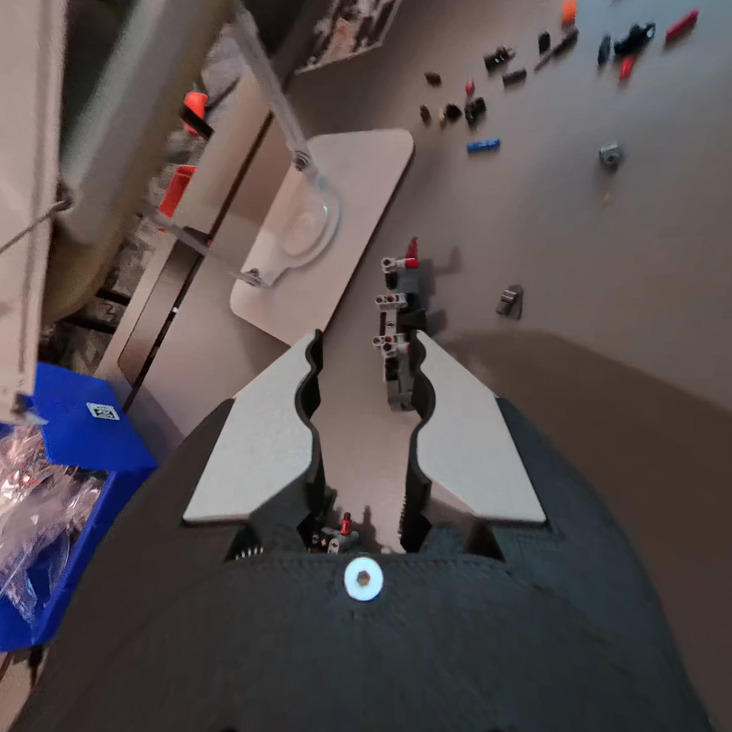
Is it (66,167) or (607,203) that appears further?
(607,203)

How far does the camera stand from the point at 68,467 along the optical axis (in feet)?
1.09

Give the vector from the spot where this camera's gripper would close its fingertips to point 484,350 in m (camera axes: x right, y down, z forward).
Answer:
(0.078, 0.005, 0.050)

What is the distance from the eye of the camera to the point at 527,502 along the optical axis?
6.4cm

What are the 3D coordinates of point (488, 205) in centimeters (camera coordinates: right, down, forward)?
(8.9, -11.7, 22.5)

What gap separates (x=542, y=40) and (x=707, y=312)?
0.23 metres

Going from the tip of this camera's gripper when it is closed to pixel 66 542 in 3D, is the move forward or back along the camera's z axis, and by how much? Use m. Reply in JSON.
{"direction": "forward", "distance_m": 0.212}

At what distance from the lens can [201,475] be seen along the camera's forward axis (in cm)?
7.0

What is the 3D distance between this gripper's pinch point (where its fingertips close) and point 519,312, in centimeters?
10.8

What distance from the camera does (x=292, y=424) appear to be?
8.3 cm

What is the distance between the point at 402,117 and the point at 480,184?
0.13 m

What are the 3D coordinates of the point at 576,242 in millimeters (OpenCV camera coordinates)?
(129, -75, 188)

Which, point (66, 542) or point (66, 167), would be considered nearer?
point (66, 167)

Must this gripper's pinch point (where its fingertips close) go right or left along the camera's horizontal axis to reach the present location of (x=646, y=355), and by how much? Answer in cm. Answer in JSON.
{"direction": "right", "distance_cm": 14.4}

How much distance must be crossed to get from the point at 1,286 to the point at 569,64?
0.38m

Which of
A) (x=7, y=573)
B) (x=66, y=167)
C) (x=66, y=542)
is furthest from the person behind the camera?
(x=66, y=542)

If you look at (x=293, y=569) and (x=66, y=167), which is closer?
(x=293, y=569)

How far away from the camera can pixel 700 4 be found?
0.18 m

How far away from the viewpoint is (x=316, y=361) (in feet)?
0.41

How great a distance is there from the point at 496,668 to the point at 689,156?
25.6cm

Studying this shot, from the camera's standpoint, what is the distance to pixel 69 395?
16.21 inches

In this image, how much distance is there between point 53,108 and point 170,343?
13.26 inches

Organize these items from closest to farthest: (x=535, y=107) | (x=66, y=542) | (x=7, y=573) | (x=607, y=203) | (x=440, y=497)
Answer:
(x=440, y=497), (x=607, y=203), (x=535, y=107), (x=7, y=573), (x=66, y=542)

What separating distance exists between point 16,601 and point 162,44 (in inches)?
20.89

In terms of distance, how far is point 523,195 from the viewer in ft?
0.70

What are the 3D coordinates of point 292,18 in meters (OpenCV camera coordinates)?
(-0.110, -0.519, 0.459)

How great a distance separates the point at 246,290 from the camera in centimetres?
35.6
